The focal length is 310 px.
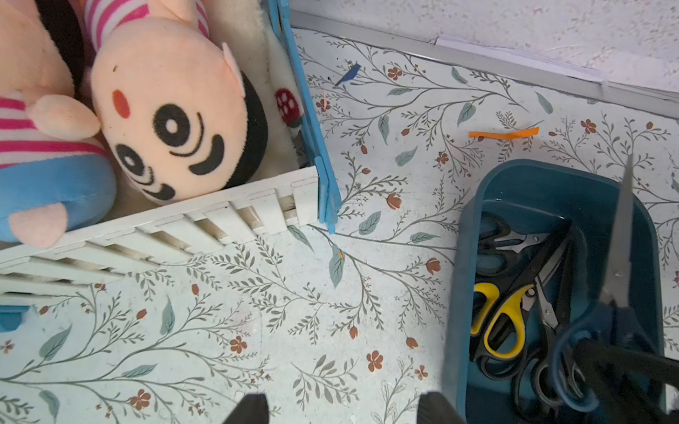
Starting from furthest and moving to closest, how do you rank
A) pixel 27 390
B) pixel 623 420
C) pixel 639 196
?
pixel 639 196, pixel 27 390, pixel 623 420

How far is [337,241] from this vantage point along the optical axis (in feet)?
1.04

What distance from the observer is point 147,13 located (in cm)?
20.8

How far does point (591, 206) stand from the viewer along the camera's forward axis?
1.011ft

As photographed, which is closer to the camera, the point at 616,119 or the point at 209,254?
the point at 209,254

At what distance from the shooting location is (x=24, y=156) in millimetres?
193

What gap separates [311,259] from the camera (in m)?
0.31

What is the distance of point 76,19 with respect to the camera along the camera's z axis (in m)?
0.23

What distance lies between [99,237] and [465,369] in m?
0.27

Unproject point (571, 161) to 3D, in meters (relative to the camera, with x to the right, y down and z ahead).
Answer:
(0.264, -0.053, 0.347)

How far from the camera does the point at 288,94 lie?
0.28 metres

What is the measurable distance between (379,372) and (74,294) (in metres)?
0.28

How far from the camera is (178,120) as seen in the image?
192 millimetres

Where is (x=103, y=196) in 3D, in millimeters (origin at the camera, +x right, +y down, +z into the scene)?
(-162, -9, 224)

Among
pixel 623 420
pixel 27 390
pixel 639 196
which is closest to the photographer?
pixel 623 420

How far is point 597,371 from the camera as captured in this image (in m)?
0.21

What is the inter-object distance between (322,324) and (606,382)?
8.71 inches

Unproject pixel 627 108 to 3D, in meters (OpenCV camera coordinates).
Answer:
(0.346, -0.116, 0.367)

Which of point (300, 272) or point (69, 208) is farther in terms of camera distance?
point (300, 272)

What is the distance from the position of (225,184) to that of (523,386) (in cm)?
31.4

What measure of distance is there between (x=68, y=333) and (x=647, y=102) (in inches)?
26.01

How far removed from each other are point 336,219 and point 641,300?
28.5 centimetres

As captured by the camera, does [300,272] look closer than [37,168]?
No
